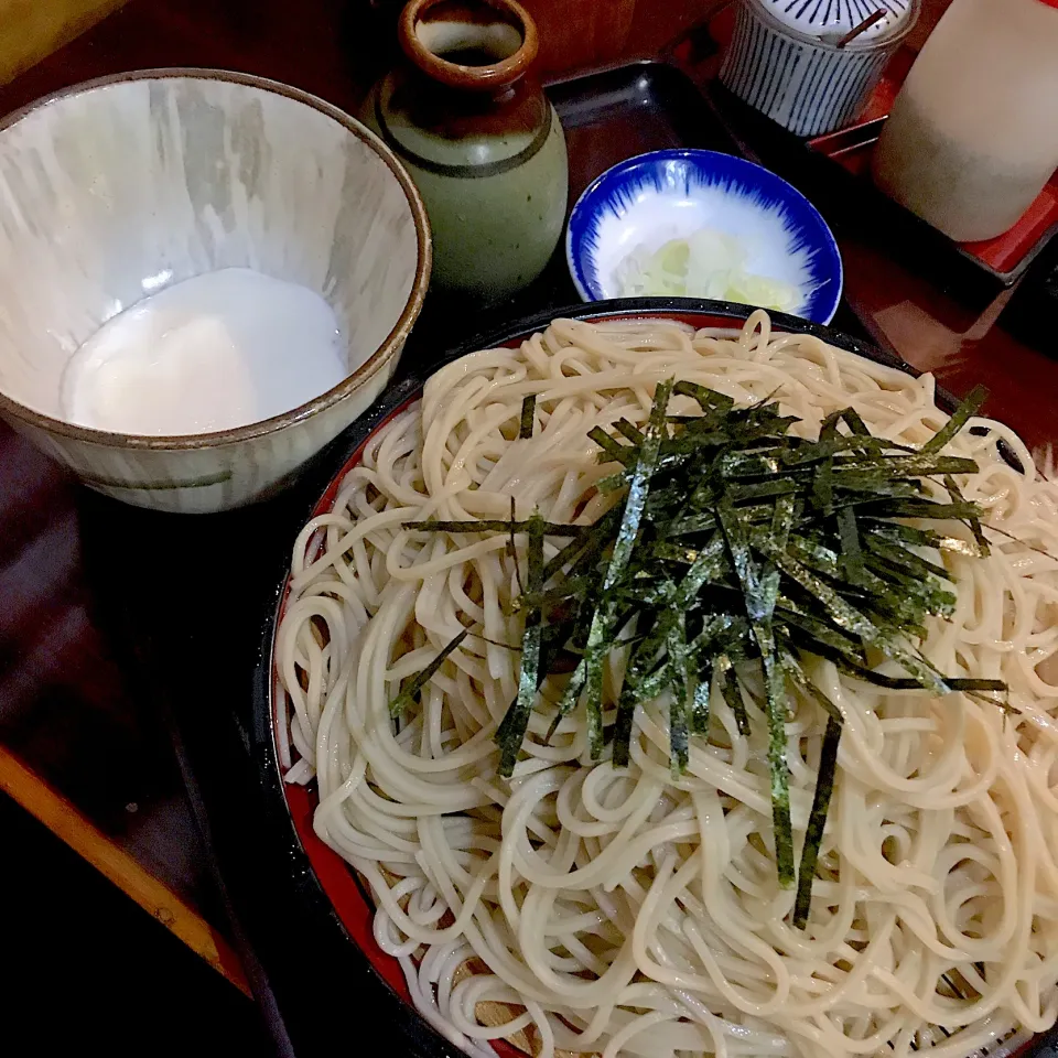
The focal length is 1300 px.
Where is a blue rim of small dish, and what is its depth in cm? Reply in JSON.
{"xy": [729, 176], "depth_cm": 46.0}
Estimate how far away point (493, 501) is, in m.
0.343
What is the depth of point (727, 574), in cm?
31.5
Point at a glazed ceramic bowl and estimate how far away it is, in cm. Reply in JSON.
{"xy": [698, 206], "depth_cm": 46.3}
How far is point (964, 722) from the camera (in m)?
0.322
